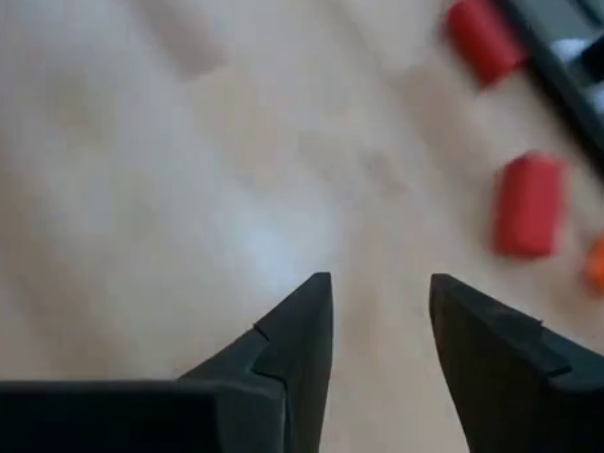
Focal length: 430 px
Input: Say the depth of the red block. Give it in centimeters. Number only.
Output: 27.0
Input: Give me a length estimate for the red block. Give it in centimeters. Number only.
Output: 6.9
